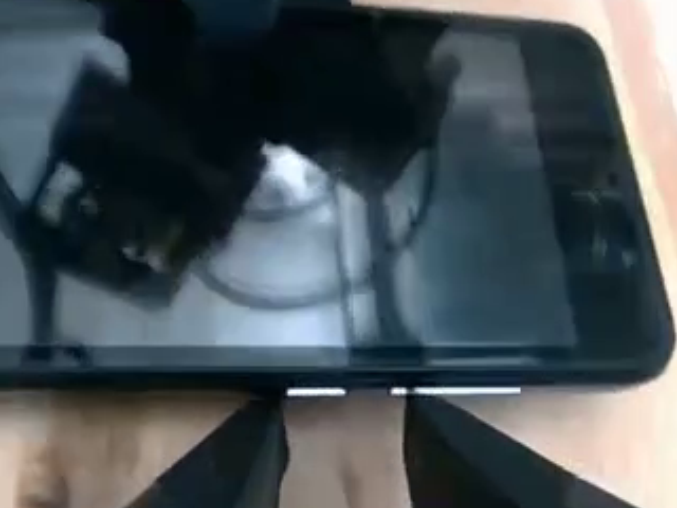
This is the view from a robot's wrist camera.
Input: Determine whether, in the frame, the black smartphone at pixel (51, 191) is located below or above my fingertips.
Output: above
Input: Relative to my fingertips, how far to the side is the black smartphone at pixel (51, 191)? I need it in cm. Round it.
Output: 5 to the left
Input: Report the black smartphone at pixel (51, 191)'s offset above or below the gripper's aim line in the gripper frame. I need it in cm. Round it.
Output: 4 up
